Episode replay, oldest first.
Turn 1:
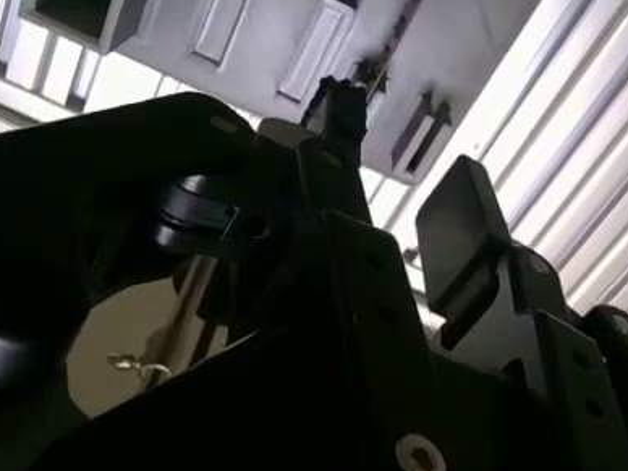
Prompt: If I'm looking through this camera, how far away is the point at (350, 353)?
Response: 74 millimetres.

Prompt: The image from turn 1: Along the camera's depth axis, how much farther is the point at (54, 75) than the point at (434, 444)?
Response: 263 millimetres.

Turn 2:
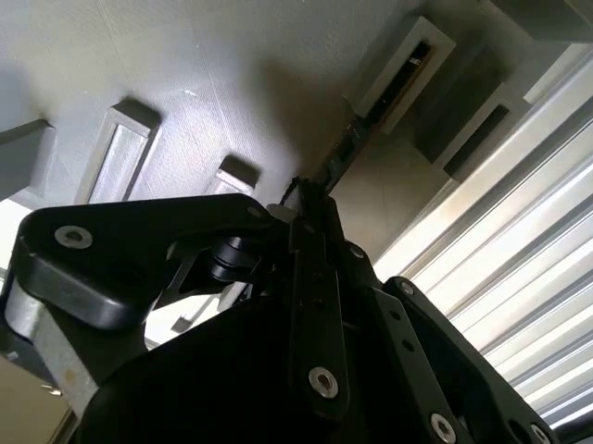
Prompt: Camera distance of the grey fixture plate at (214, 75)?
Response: 142 millimetres.

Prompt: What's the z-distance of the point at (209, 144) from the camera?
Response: 155 millimetres.

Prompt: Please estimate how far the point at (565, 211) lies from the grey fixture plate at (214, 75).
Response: 173 millimetres.

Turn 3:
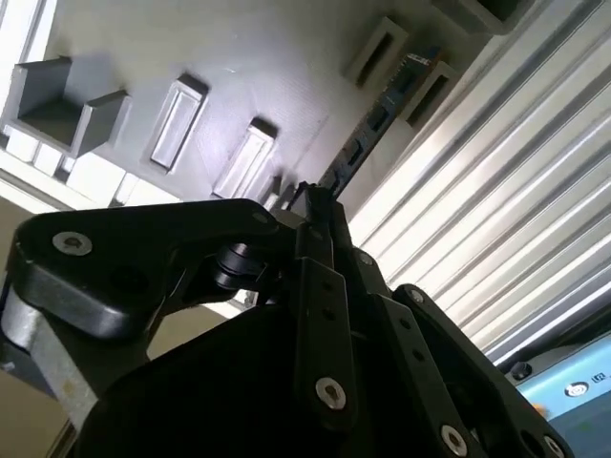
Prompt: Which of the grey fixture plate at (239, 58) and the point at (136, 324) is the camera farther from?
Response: The grey fixture plate at (239, 58).

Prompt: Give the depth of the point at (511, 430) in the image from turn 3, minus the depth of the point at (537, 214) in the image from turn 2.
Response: -100 millimetres.

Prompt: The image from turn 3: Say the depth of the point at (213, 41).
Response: 207 millimetres.

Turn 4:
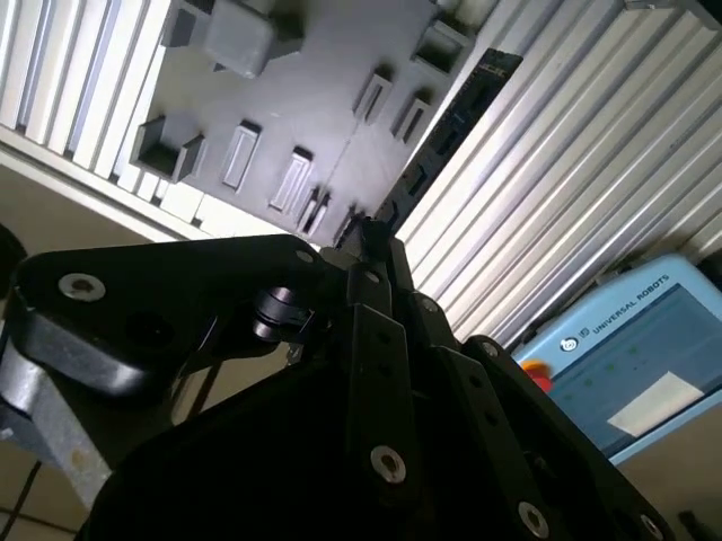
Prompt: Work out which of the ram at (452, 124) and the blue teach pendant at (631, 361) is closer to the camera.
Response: The ram.

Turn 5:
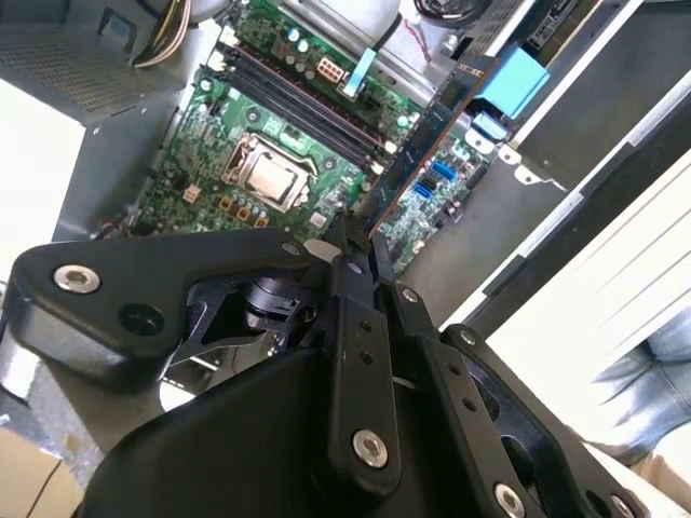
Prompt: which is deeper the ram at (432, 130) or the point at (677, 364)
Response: The point at (677, 364).

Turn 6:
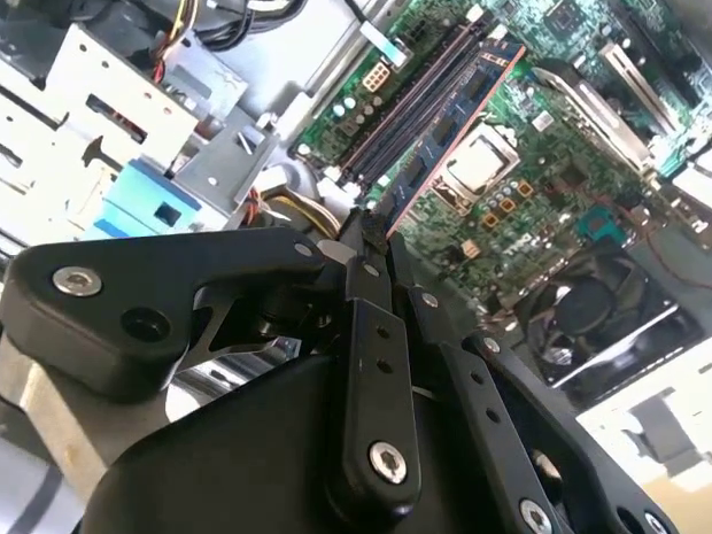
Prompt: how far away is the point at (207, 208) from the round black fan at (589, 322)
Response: 254 millimetres.

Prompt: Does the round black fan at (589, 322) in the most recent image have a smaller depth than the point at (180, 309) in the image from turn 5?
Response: No.

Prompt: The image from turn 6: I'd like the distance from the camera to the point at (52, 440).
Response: 65 millimetres.

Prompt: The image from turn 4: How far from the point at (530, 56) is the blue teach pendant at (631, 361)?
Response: 306 millimetres.

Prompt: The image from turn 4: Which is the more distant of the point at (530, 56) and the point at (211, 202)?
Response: The point at (211, 202).

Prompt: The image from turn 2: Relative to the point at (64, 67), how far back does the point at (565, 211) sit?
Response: 34 millimetres.

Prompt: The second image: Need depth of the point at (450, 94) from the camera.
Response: 144 millimetres.

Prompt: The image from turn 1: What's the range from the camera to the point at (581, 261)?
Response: 360 millimetres.

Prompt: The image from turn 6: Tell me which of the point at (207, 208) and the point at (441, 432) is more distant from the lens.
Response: The point at (207, 208).

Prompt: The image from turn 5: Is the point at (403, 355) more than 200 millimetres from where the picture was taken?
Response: No.

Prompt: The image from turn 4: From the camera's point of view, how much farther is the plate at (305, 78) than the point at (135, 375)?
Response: 281 millimetres.

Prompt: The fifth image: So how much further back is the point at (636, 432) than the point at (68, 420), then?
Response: 700 millimetres.

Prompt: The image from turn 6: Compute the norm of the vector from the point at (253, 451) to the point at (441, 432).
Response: 36 millimetres.

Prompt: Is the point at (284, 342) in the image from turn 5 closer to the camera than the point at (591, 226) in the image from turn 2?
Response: Yes.

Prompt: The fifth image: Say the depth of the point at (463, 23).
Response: 267 millimetres.

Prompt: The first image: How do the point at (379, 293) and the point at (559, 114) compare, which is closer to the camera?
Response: The point at (379, 293).

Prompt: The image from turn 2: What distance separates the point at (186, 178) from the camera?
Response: 162 millimetres.

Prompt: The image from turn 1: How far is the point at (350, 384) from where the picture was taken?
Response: 71 millimetres.

